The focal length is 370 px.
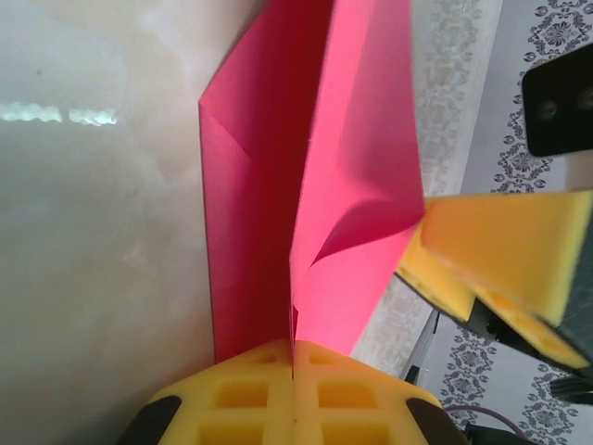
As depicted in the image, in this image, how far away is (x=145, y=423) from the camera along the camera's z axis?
0.06 meters

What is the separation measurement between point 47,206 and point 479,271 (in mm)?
96

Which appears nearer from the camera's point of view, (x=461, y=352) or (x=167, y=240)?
(x=167, y=240)

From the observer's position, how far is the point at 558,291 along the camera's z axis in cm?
7.9

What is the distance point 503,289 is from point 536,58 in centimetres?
58.6

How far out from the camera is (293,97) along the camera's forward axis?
8.4 centimetres

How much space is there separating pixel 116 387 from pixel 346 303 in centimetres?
7.6

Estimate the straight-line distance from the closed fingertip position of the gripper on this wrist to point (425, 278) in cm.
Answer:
7.0

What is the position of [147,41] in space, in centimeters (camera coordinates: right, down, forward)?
(-2.1, -2.7, 5.3)

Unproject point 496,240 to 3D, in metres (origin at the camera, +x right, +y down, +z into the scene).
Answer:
(0.052, 0.004, 0.092)

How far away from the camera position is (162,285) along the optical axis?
2.65 inches

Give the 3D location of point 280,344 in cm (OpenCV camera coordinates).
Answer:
(-0.2, 2.8, 8.6)

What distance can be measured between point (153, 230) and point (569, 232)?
8.4 cm

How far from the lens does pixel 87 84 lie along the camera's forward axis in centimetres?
4.8

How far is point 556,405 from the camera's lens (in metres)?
0.61

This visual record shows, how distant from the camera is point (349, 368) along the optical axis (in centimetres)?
7.4

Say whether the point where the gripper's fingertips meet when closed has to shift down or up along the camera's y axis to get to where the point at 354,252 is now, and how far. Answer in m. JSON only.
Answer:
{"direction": "up", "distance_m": 0.026}

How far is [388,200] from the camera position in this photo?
126 mm

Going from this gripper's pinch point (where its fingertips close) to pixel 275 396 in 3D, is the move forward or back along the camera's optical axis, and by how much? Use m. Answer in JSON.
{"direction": "back", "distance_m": 0.030}

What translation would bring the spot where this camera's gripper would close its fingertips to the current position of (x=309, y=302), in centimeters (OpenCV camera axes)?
(0.5, -1.2, 1.4)

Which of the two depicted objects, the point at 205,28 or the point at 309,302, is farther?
the point at 309,302

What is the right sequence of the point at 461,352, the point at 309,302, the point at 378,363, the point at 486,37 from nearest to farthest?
the point at 309,302, the point at 378,363, the point at 486,37, the point at 461,352

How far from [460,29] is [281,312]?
256mm

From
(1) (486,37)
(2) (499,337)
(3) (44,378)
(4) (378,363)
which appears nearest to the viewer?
(3) (44,378)

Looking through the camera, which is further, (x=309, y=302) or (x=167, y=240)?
(x=309, y=302)

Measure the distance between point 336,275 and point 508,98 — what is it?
0.57 m

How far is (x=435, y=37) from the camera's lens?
7.80 inches
